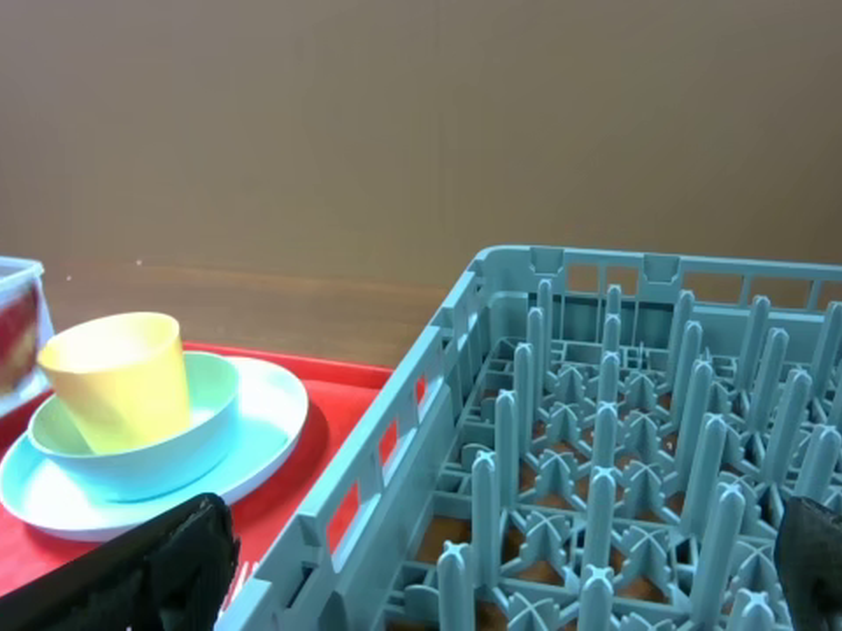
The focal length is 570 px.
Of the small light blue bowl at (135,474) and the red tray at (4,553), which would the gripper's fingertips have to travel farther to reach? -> The red tray
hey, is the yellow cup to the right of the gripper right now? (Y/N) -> N
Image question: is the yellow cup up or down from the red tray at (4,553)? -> Up
